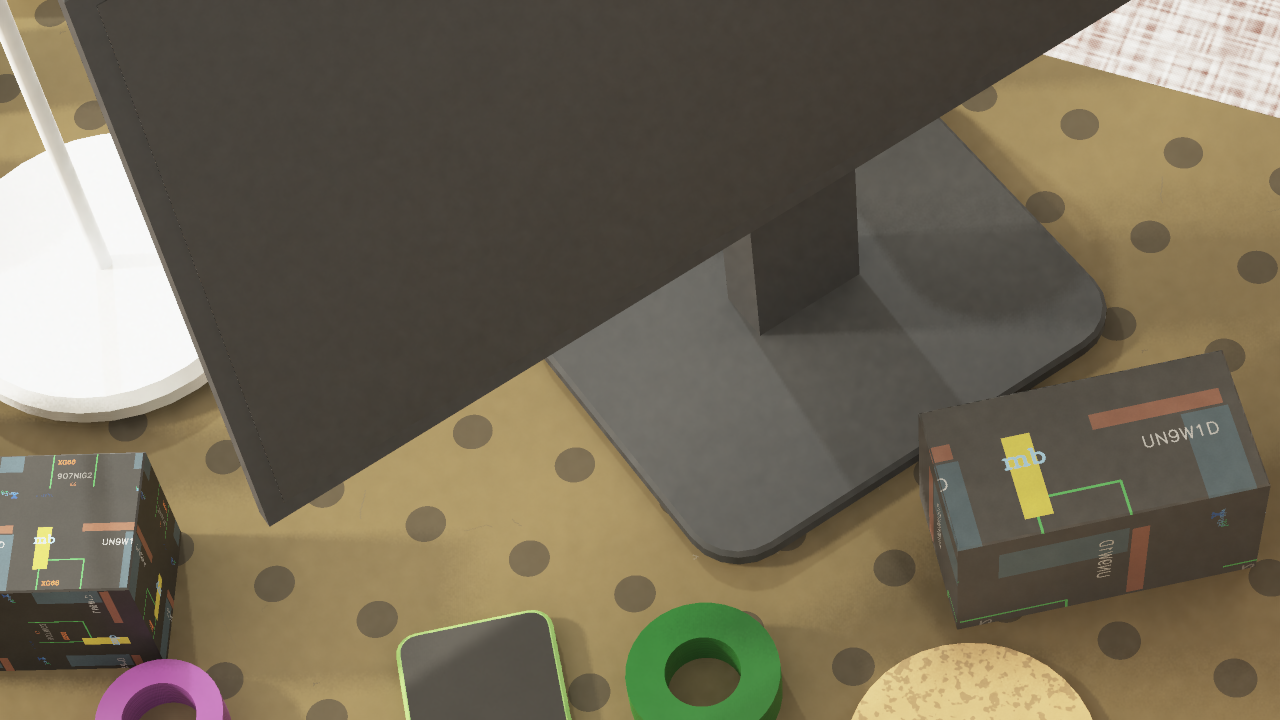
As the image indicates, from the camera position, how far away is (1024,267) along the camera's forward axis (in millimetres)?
1342

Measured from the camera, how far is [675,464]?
1303 mm

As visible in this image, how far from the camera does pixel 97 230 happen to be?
1353mm

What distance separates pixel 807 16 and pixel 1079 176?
26.6 cm

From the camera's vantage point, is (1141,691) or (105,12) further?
(1141,691)

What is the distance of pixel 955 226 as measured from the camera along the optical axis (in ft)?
4.45

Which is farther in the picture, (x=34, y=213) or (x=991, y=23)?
(x=34, y=213)

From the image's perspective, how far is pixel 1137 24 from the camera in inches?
86.37

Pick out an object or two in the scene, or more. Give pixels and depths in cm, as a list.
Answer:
- box [1091,489]: 120.9 cm

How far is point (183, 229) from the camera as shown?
1025 mm

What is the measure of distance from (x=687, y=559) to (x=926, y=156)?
9.09 inches

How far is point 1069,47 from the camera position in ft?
7.18

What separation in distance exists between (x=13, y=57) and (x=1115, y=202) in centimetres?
49.9

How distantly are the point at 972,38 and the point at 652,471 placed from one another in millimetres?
234

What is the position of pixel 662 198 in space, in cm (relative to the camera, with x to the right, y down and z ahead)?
(0.9, -6.4, 118.8)

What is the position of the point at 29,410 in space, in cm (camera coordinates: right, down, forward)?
(-27.6, 2.3, 134.9)

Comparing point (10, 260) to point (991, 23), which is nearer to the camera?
point (991, 23)

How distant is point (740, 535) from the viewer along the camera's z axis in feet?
4.20
